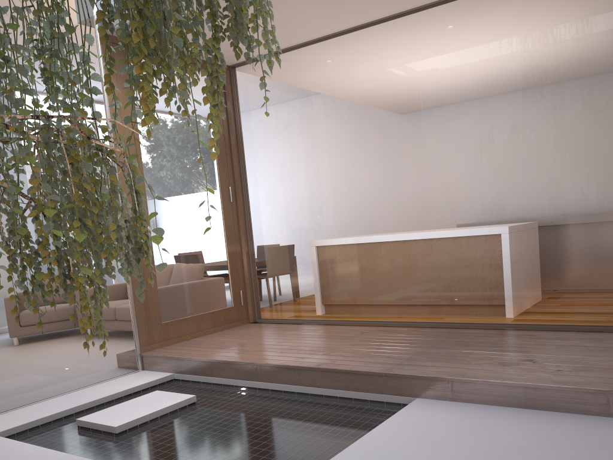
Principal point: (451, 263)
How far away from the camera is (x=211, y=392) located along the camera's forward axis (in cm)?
345

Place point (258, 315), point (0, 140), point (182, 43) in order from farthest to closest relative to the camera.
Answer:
point (258, 315), point (0, 140), point (182, 43)

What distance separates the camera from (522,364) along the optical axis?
9.33 ft

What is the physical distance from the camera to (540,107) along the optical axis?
348 centimetres

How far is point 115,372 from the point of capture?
3.83m

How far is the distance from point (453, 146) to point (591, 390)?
2.17 m

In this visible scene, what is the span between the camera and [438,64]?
3.79 m

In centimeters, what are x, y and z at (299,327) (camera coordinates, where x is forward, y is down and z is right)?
(451, 57, -132)

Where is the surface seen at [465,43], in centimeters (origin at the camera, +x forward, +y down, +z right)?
(367, -161, 10)

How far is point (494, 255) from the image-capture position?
3.76 m

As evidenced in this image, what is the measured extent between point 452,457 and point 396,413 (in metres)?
0.61

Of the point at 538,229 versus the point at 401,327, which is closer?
the point at 538,229

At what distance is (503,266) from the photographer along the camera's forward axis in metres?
3.74

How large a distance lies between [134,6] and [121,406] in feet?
9.12

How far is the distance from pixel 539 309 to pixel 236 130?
3.35 m

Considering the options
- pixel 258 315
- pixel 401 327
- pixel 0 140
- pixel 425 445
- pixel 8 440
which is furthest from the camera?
pixel 258 315

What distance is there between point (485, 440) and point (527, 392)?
40 centimetres

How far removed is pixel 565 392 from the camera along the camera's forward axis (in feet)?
8.04

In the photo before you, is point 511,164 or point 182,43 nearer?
point 182,43

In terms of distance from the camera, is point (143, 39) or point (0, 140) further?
point (0, 140)

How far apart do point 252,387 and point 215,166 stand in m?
2.28

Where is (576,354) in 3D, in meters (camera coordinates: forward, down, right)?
(2.95, 0.53, 0.76)

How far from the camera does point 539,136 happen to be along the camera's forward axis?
11.5 feet
